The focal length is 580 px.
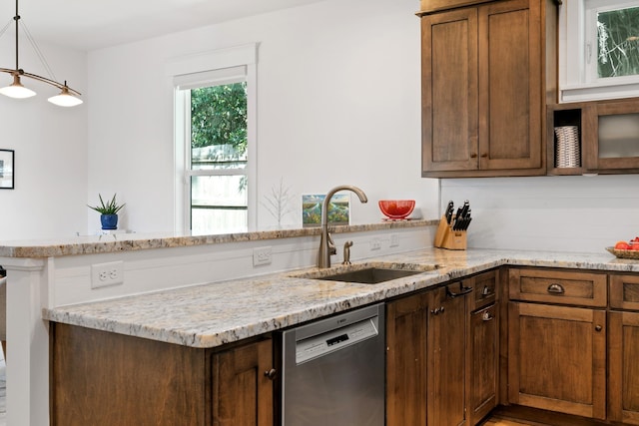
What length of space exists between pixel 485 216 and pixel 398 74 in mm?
1184

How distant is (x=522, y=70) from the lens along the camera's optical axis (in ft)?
11.0

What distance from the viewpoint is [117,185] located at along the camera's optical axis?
5766mm

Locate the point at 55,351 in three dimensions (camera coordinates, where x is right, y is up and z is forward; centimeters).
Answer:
(-78, -41, 172)

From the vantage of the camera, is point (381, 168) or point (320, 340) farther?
point (381, 168)

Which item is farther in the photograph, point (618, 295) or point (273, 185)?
point (273, 185)

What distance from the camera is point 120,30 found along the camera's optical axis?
17.3 ft

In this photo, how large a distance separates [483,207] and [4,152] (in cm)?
423

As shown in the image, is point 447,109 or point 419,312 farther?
point 447,109

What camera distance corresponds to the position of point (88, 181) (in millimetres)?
5969

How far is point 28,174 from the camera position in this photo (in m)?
5.46

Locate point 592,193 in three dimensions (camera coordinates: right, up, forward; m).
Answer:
(1.66, 0.12, 3.52)

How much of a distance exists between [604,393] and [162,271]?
227 cm

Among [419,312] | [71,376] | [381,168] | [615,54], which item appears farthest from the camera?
[381,168]

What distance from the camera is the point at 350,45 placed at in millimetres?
4359

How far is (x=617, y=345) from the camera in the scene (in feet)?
9.37

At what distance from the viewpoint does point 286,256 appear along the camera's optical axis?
8.39 ft

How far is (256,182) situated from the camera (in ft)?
15.9

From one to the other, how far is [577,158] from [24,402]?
2.94 m

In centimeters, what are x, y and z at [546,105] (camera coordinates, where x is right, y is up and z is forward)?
(129, 61, 331)

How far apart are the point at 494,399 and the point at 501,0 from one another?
7.44 ft

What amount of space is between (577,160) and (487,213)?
0.74 metres

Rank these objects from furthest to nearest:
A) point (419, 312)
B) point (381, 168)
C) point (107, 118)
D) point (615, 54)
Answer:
point (107, 118), point (381, 168), point (615, 54), point (419, 312)
